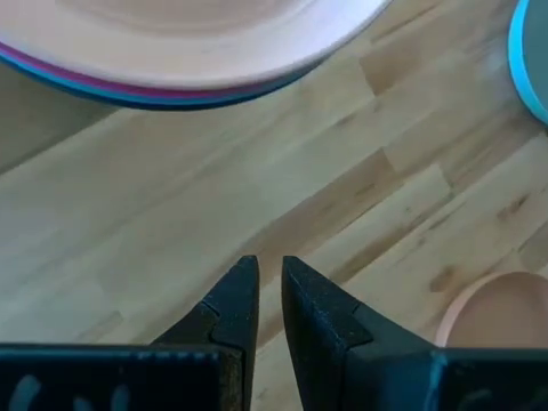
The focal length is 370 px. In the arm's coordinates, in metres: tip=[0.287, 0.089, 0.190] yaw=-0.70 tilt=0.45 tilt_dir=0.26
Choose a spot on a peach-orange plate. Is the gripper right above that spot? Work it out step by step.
Peach-orange plate: pixel (183, 45)
Going straight down, the gripper lands at: (186, 235)
Offset right in the image ≈ -0.025 m
Offset up in the image ≈ 0.072 m
Image right, in the arm's axes = (cos(yaw), sin(yaw)) = (cos(-0.70), sin(-0.70)) = (0.765, -0.644)
Image up, in the arm's axes = (-sin(yaw), cos(yaw)) = (0.644, 0.765)
Move = offset right × image right + offset up × image up = -0.025 × (0.765, -0.644) + 0.072 × (0.644, 0.765) = (0.027, 0.071) m
New position = tip + move = (0.287, 0.089) + (0.027, 0.071) = (0.314, 0.160) m
Distance to move = √(0.027² + 0.071²) = 0.076 m
Lined up (within 0.02 m)? 0.076 ≥ 0.02, so no
